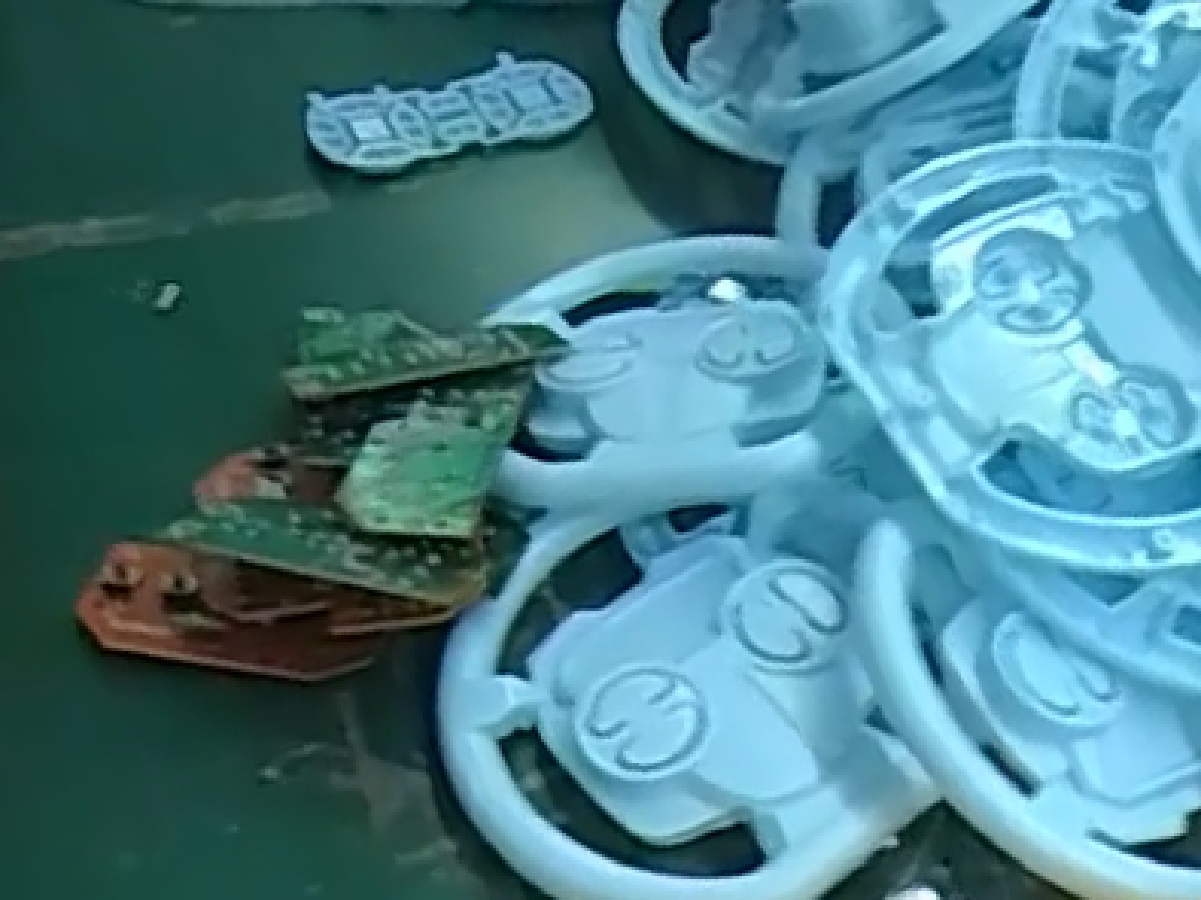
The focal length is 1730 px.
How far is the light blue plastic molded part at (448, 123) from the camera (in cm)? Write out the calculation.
Edges: (308, 144), (587, 84)
True size ≈ 7.6 cm
Size in the image = √((587 - 308)² + (144 - 84)²) = 285 px
Depth = focal length × true size / size in the image = 1730 × 7.6 / 285 = 46.1 cm
